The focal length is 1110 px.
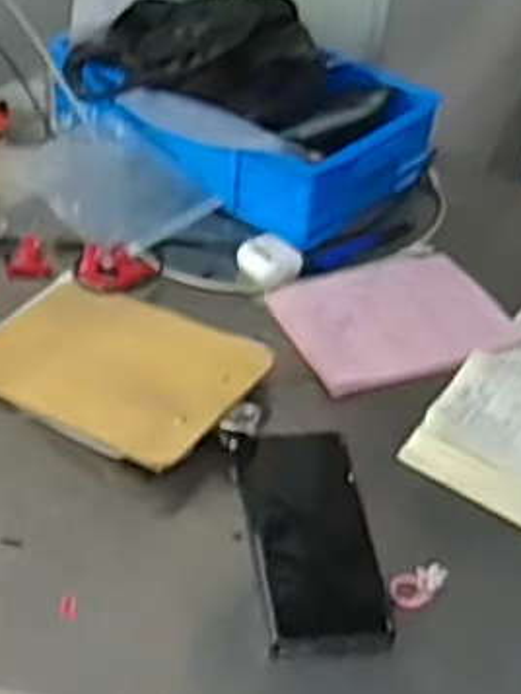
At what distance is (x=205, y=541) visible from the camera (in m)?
0.734

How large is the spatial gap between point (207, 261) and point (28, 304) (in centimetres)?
16.0

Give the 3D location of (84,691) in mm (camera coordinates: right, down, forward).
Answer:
(-102, 197, 651)

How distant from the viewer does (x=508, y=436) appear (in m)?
0.809

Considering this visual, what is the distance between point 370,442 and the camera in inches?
31.68

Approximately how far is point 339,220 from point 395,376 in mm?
203

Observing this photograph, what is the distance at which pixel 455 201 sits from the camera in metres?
1.248

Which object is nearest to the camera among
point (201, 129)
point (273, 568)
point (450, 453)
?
point (273, 568)

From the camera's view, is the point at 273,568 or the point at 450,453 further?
the point at 450,453

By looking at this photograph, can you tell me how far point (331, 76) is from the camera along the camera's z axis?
1.063 metres

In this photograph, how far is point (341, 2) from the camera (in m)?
1.248

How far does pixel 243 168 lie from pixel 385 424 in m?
0.302

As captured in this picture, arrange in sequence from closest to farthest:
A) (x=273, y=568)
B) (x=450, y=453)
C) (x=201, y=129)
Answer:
1. (x=273, y=568)
2. (x=450, y=453)
3. (x=201, y=129)

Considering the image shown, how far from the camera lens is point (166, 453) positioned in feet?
2.488

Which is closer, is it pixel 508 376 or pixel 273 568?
pixel 273 568

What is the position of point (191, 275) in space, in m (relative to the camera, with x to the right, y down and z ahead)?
(-0.059, -0.062, 0.943)

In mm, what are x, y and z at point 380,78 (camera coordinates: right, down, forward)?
(115, -258, 1057)

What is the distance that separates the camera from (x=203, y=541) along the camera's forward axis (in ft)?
2.408

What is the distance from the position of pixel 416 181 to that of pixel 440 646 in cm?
50.9

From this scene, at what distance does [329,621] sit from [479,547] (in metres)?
0.117

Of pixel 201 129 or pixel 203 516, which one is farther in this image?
pixel 201 129

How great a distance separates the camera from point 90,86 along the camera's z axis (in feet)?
3.383

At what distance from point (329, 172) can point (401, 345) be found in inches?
6.68
